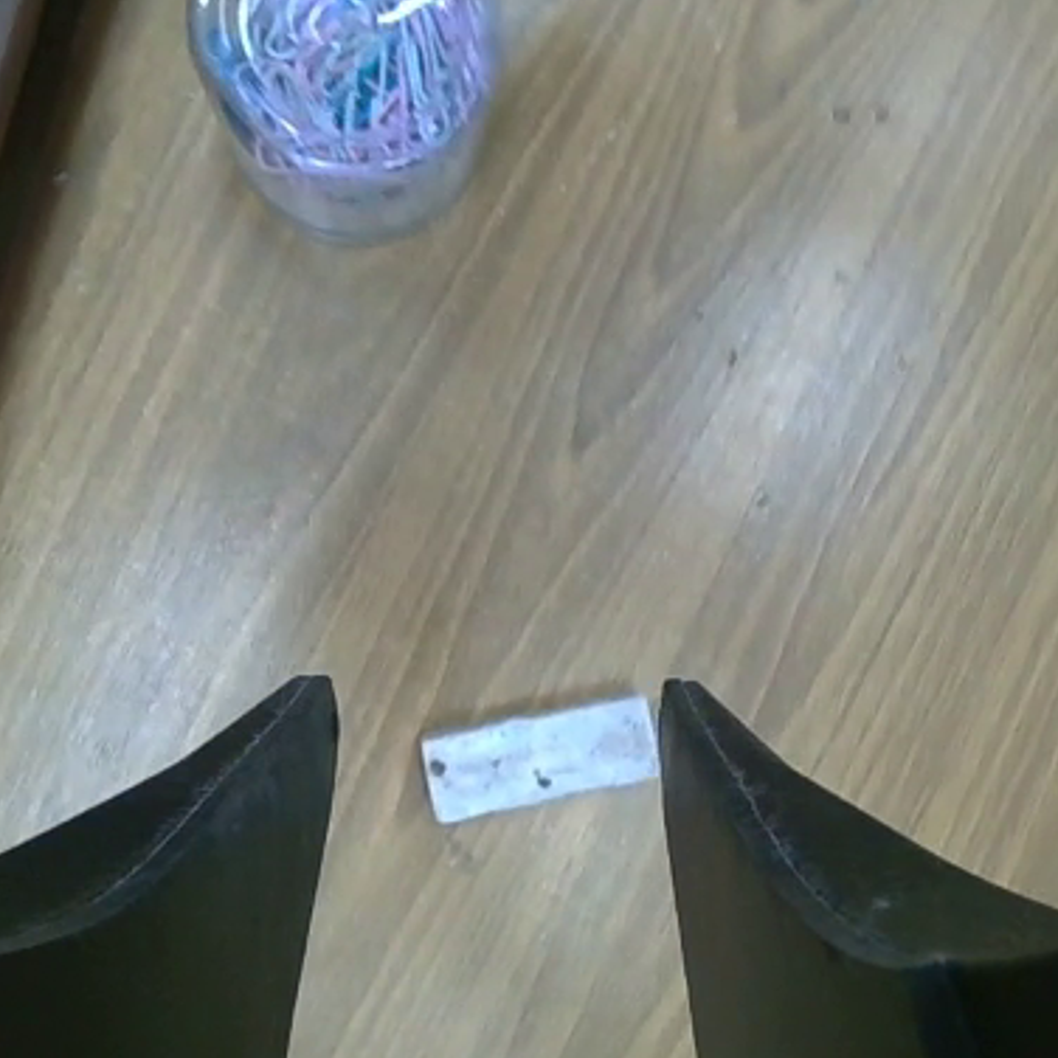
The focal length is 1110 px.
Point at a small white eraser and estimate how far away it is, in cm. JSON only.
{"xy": [524, 761], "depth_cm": 25.7}
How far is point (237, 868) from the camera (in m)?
0.101
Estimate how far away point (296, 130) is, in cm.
21.5
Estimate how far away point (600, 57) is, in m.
0.265
